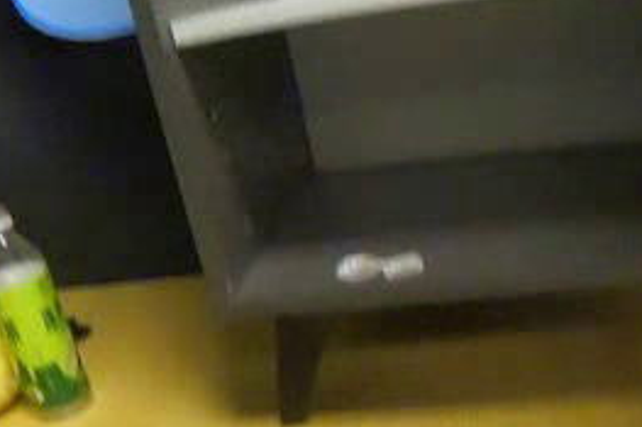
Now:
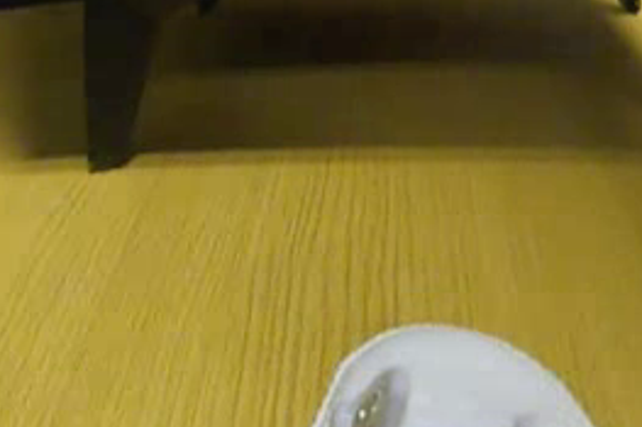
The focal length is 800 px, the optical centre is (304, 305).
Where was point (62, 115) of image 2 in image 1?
[259, 383]
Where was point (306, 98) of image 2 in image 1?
[426, 368]
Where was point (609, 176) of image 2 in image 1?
[625, 414]
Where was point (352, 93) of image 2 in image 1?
[458, 362]
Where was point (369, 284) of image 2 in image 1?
out of view
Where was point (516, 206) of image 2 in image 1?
out of view
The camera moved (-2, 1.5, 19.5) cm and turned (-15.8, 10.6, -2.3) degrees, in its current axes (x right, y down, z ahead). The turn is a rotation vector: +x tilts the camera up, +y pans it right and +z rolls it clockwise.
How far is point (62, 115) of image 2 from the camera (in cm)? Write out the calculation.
Same point in image 1: (259, 383)
Lens distortion: too large to triangulate
Depth by eye ~ 43.4 cm
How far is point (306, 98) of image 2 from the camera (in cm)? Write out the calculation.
Same point in image 1: (426, 368)
Lens distortion: too large to triangulate
Depth by eye ~ 42.2 cm
